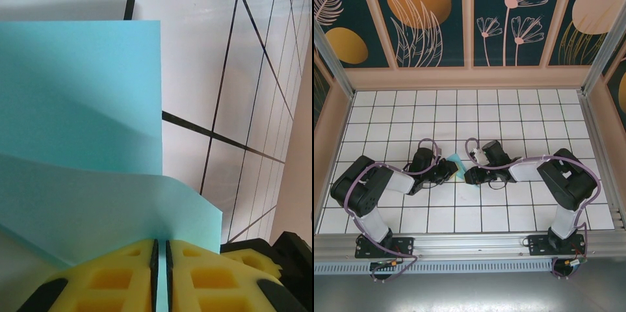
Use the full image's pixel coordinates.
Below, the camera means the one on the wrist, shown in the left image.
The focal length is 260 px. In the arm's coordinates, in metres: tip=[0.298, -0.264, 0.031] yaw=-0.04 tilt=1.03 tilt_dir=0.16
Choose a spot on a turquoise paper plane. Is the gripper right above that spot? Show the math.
Turquoise paper plane: pixel (82, 124)
Going straight down, the gripper lands at: (115, 233)
Error right in the image ~ -0.010 m
Error up in the image ~ 0.047 m
Image right, in the arm's axes = (cos(yaw), sin(yaw)) = (cos(-0.04), sin(-0.04)) = (0.999, -0.040)
Image up, in the arm's axes = (-sin(yaw), cos(yaw)) = (0.040, 0.999)
Move = error right * image right + error up * image up = -0.010 * (0.999, -0.040) + 0.047 * (0.040, 0.999) = (-0.008, 0.047) m
Target = tip + move = (0.298, -0.264) + (-0.008, 0.047) = (0.290, -0.217) m
Distance to move = sqrt((-0.008)**2 + 0.047**2) = 0.048 m
Lined up (within 0.02 m)? 0.048 >= 0.02, so no
